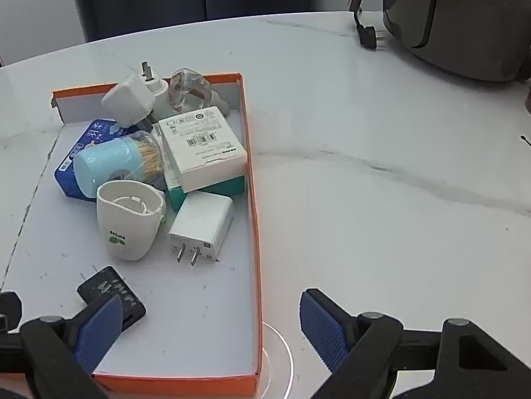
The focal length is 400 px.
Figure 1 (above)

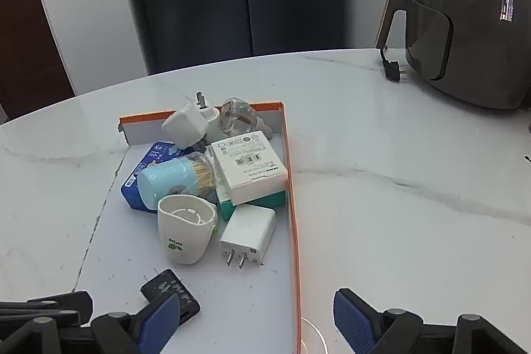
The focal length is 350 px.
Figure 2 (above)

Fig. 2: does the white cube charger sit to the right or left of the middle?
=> left
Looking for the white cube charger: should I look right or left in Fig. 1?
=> left
